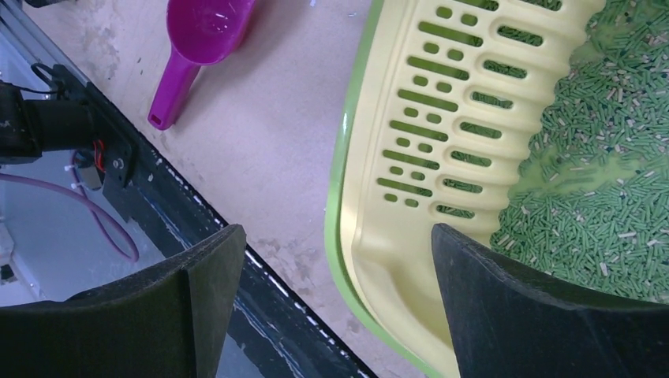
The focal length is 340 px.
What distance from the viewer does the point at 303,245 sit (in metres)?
0.317

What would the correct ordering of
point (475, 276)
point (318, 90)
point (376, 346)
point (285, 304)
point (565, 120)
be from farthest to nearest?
point (285, 304) → point (376, 346) → point (318, 90) → point (565, 120) → point (475, 276)

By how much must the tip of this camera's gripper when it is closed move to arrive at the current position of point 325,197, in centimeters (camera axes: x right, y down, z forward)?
(-1.2, -1.3, 14.2)

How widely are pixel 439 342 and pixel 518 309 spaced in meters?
0.092

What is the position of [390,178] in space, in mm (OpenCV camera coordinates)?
(22, -7, 153)

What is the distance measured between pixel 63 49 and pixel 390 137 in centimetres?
54.6

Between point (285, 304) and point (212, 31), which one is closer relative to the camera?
point (212, 31)

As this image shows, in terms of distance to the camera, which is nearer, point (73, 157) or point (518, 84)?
point (518, 84)

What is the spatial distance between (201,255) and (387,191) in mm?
84

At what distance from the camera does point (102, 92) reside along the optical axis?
1.445 feet

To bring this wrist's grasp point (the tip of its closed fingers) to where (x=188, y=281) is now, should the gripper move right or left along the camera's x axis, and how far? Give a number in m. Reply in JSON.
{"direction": "left", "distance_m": 0.040}

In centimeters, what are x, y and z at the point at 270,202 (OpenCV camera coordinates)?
(-6.7, 0.8, 32.6)

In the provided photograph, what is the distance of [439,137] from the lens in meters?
0.149

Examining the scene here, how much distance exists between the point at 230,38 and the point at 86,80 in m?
0.298

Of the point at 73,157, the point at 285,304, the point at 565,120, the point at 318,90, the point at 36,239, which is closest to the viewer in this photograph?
the point at 565,120

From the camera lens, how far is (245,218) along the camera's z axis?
1.148ft

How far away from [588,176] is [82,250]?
67.3 centimetres

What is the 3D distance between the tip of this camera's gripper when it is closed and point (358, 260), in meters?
0.025

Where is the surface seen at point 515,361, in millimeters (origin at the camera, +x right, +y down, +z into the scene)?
(40, 39, 78)

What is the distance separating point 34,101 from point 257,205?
1.008 feet

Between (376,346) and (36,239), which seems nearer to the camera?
(376,346)

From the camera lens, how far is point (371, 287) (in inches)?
6.57

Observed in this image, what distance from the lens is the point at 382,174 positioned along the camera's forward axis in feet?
0.499

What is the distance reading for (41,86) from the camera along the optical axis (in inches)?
20.05

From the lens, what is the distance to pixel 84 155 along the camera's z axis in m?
0.479

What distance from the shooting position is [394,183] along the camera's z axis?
15.4 cm

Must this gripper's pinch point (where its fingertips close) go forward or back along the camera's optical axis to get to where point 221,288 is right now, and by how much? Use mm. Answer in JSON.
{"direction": "back", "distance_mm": 31}
